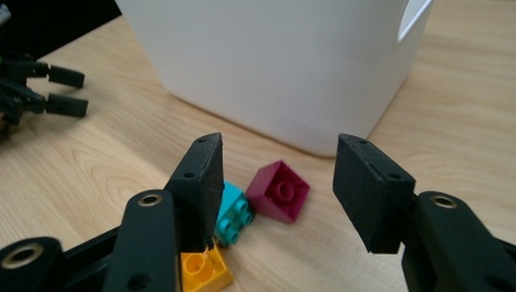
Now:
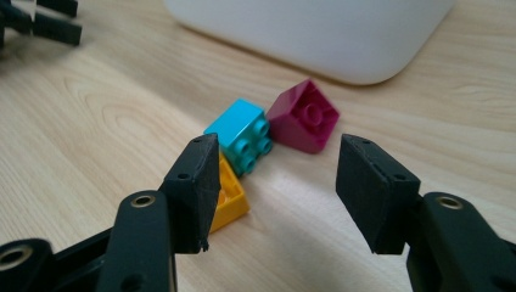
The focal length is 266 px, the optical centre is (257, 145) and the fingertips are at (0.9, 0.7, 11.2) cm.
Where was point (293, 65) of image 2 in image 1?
[271, 136]
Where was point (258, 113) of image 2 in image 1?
[238, 194]
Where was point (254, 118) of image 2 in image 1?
[235, 199]
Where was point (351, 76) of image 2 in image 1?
[318, 150]
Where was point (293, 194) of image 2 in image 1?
[272, 261]
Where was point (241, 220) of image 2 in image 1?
[227, 288]
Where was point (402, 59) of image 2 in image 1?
[365, 126]
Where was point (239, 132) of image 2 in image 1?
[223, 210]
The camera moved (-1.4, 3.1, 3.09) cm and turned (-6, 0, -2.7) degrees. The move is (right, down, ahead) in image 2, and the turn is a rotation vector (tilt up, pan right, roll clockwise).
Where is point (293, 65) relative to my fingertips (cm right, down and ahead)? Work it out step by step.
Match in image 1: (271, 136)
Lens distortion: small
Corrected for the turn = (271, 136) rotated by (6, 0, 2.7) degrees = (272, 109)
Disparity in y = 109 - 65 = 44 px
Pixels from centre = 109 - 145 = -36 px
Depth = (focal length * move down - pixels from centre * move ahead) / disparity = (266 * 3.1 - (-36) * 3.09) / 44 = (824.6 - (-111.24)) / 44 = 935.84 / 44 = 21.3 cm
Right of the camera = (x - centre x) * depth / focal length = (293 - 257) * 21.3 / 266 = 2.9 cm
Down from the camera = (y - centre y) * depth / focal length = (65 - 145) * 21.3 / 266 = -6.4 cm
From the fingertips = (right, down, depth) - fingertips = (2.9, -6.4, 21.3) - (0.9, 0.7, 11.2) = (2.0, -7.1, 10.1) cm
Would the fingertips close on that exact spot? no
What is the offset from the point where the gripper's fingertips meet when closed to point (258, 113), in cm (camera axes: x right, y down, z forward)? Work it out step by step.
Match in image 1: (238, 194)
Lens distortion: small
Corrected for the turn = (238, 194) rotated by (6, 0, 2.7) degrees = (237, 165)
Disparity in y = 165 - 113 = 52 px
Pixels from centre = 165 - 145 = 20 px
Depth = (focal length * move down - pixels from centre * move ahead) / disparity = (266 * 3.1 - 20 * 3.09) / 52 = (824.6 - 61.8) / 52 = 762.8 / 52 = 14.7 cm
Right of the camera = (x - centre x) * depth / focal length = (258 - 257) * 14.7 / 266 = 0.1 cm
Down from the camera = (y - centre y) * depth / focal length = (113 - 145) * 14.7 / 266 = -1.8 cm
From the fingertips = (right, down, depth) - fingertips = (0.1, -1.8, 14.7) - (0.9, 0.7, 11.2) = (-0.8, -2.5, 3.5) cm
Would the fingertips close on that exact spot? no
